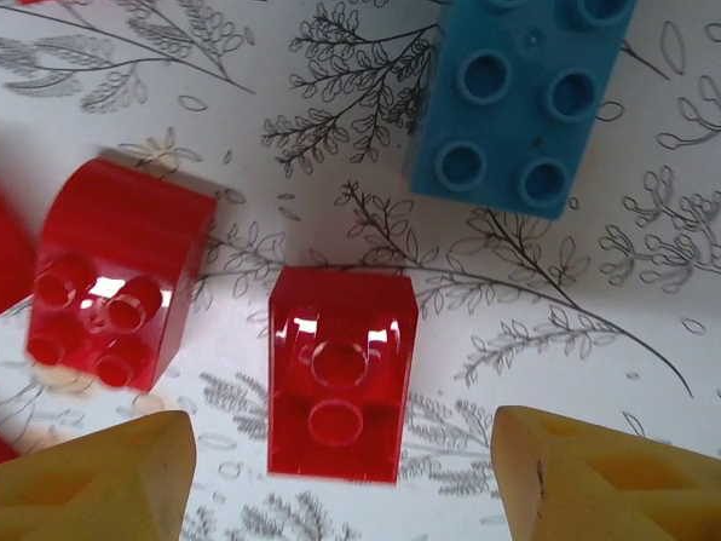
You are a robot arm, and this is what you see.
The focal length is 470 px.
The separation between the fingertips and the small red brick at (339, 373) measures 1.4cm.
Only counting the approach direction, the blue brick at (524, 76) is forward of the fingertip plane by 2.1cm.
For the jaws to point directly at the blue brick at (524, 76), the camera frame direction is up.
